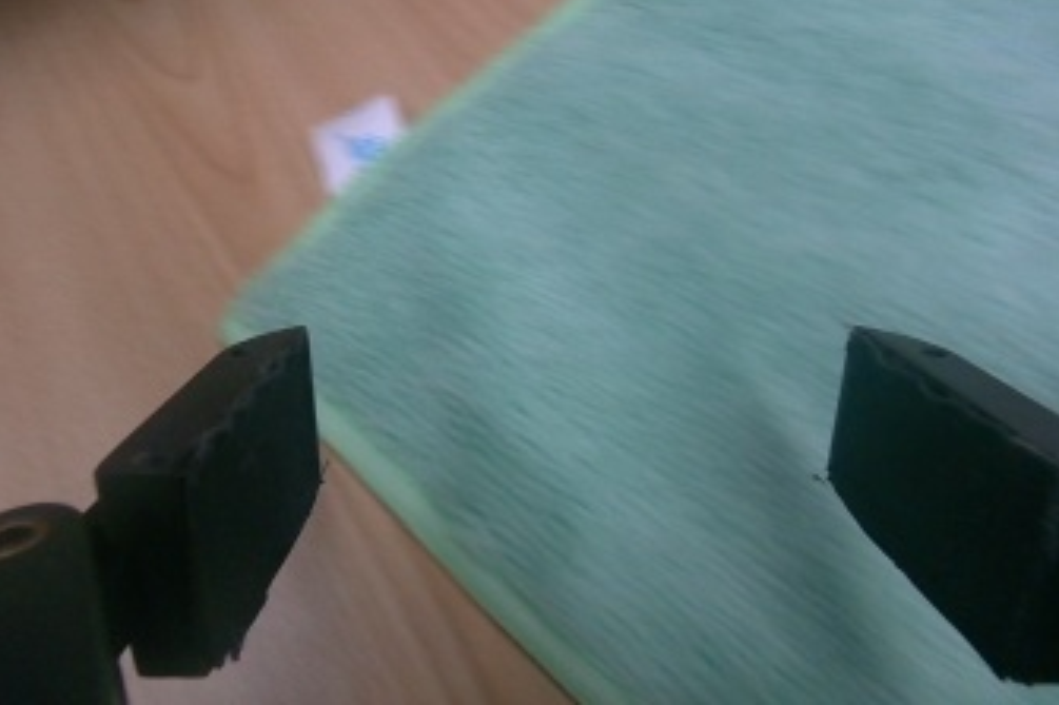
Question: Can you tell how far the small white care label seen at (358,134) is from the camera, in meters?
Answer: 0.164 meters

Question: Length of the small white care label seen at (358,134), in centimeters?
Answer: 2.4 centimeters

